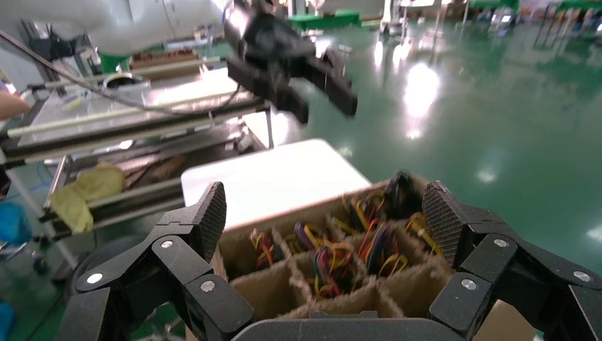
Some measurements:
distance from camera to pixel (504, 118): 2.66 metres
depth at pixel (338, 138): 2.54 metres
pixel (221, 153) or pixel (570, 121) farther away: pixel (570, 121)
pixel (392, 120) depth value: 2.75 metres
depth separation pixel (45, 266) to pixel (449, 121): 1.00 metres
